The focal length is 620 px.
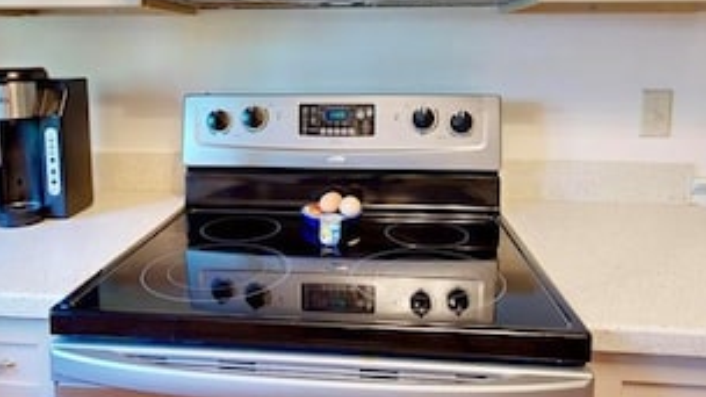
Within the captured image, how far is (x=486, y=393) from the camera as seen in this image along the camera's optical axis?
33.6 inches

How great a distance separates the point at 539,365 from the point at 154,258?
0.67 metres

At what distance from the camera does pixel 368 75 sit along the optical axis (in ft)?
4.90

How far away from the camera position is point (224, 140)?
1382mm

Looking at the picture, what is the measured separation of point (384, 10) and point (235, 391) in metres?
0.94

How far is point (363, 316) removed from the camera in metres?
0.91

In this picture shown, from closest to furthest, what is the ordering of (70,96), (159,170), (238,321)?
(238,321), (70,96), (159,170)

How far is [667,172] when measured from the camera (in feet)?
4.99

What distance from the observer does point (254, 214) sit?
1.42m

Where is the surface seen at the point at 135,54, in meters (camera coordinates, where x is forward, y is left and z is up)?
(1.53, 0.56, 0.37)

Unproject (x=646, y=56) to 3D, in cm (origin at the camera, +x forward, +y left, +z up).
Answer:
(147, -70, 34)

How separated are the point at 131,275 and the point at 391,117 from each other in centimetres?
63

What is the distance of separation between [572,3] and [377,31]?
457 millimetres

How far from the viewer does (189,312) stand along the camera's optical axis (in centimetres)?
91

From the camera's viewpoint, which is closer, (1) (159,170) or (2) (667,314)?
(2) (667,314)

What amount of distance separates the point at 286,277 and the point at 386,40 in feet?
2.24

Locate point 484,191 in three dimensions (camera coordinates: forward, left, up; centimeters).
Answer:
(138, -28, 2)

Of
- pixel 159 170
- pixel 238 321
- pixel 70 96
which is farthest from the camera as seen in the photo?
pixel 159 170

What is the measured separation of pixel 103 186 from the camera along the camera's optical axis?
5.25 feet

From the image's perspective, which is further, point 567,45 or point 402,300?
point 567,45

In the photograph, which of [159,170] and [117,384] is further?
[159,170]

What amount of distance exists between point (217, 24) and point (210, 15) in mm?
30

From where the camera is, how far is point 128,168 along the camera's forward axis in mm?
1586
